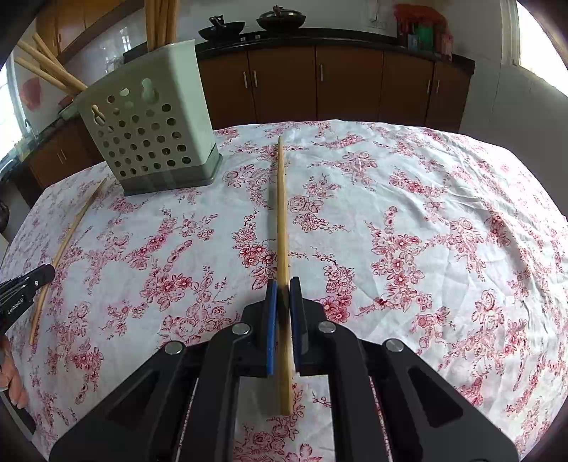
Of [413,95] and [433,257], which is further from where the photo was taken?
[413,95]

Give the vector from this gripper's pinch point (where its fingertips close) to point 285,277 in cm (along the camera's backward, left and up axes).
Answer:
(-0.3, 0.0, 0.8)

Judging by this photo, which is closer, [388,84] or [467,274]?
[467,274]

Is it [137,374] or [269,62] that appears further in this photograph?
[269,62]

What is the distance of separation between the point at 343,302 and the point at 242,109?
1354 millimetres

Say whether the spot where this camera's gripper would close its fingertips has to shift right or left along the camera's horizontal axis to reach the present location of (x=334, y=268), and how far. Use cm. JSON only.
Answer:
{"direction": "right", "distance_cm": 3.2}

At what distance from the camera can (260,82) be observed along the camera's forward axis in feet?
3.468

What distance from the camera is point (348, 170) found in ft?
0.690

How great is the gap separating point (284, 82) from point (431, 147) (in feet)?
3.675

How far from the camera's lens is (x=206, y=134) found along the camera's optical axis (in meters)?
0.195

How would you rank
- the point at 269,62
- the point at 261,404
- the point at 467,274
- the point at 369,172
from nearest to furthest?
the point at 261,404 < the point at 467,274 < the point at 369,172 < the point at 269,62

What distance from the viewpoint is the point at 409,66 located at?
2.931 ft

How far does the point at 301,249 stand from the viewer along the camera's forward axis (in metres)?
0.150

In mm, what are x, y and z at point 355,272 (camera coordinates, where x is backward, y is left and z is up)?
(-135, -47, -27)

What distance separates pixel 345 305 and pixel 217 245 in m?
0.099

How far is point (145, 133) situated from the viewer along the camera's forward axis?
0.160 meters

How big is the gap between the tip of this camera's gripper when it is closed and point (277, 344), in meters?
0.033

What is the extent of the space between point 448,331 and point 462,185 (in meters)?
0.176

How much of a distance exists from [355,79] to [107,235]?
4.533 feet

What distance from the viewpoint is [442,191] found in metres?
0.184

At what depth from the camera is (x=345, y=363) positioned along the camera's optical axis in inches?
2.30

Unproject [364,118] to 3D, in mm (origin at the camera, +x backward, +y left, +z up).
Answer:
(-1224, -526, 733)

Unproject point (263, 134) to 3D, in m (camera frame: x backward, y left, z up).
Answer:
(-0.273, 0.027, 0.129)

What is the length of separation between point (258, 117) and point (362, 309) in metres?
1.359

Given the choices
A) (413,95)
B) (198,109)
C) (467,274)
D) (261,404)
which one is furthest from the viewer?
(413,95)

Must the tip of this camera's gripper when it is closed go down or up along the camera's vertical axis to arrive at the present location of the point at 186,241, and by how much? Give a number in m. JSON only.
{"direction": "up", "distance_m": 0.028}

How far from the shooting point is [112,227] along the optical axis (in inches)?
7.20
